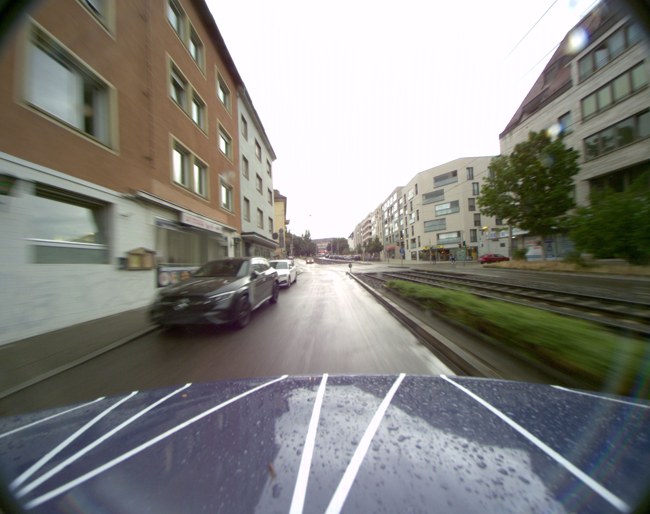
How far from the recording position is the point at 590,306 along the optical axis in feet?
23.1

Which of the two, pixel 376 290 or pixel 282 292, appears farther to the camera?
pixel 282 292

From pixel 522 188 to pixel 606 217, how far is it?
662 centimetres

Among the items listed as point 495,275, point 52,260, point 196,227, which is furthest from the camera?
point 495,275

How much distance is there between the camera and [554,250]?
21286 millimetres

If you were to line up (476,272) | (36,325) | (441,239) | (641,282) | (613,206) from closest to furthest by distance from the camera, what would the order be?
(36,325)
(641,282)
(613,206)
(476,272)
(441,239)

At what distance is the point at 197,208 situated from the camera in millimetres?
10531

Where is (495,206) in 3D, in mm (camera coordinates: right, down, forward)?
(13438, -4207, 18086)

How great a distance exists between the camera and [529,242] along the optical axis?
23777 mm

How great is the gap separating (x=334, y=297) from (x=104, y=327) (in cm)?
689

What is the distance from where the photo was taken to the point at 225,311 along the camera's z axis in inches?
181

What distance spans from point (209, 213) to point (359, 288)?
336 inches

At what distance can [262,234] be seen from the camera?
68.6 ft

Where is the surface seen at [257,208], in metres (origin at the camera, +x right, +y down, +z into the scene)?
(-5.89, -4.34, 19.55)

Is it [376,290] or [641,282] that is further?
[641,282]

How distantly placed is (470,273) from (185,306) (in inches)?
761

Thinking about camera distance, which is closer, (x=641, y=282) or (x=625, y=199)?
(x=641, y=282)

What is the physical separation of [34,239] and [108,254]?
1331mm

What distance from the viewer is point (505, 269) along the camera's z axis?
19.4m

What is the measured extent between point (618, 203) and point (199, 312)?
19.3 metres

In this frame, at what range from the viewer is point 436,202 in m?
45.6

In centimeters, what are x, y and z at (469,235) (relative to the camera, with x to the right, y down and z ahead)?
(2598, -430, 4155)

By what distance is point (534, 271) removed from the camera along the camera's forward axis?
659 inches
